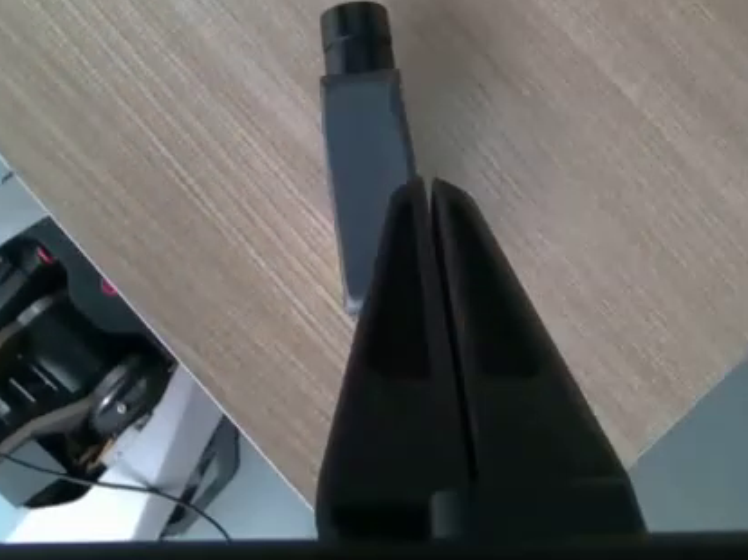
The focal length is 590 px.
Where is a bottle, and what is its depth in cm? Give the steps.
Position in the image: (364, 125)
Edges: (328, 162), (412, 151)
Apparent span = √((412 − 328)² + (162 − 151)²) = 85 px
Actual span ≈ 3.3 cm
Depth = focal length × actual span ÷ apparent span = 590 × 3.3 ÷ 85 = 22.9 cm
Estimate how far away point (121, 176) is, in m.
0.297
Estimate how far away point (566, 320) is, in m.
0.289
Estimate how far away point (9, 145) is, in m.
0.298
